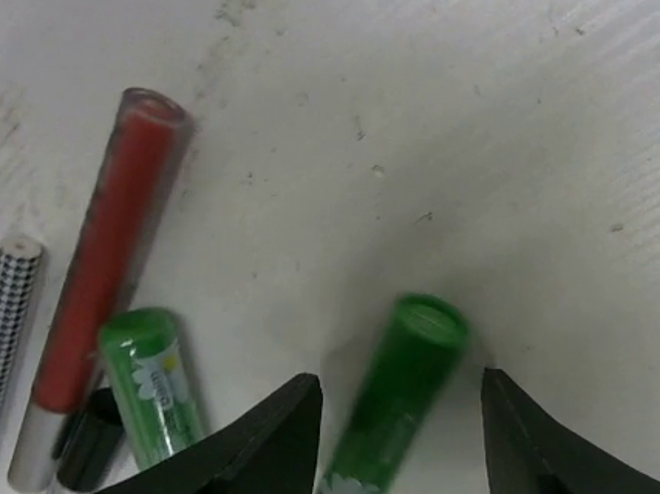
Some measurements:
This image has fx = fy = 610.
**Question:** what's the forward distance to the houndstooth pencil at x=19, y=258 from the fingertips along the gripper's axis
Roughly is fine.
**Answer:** about 3 centimeters

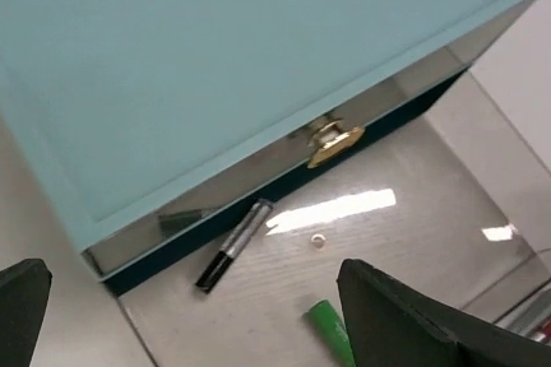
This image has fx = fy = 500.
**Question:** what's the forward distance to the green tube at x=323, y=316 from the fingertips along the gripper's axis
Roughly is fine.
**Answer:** about 10 centimeters

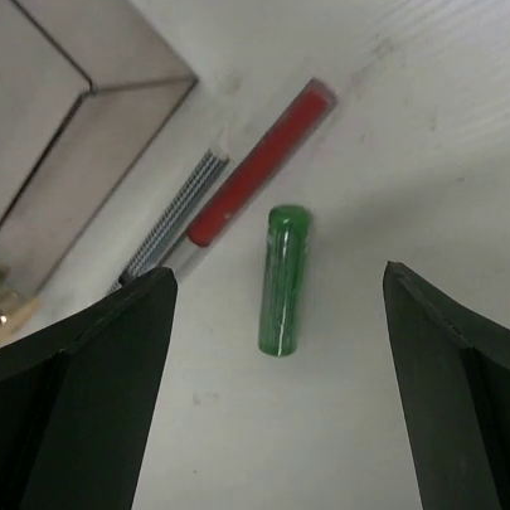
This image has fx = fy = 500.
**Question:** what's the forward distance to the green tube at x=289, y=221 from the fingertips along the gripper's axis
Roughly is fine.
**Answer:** about 5 centimeters

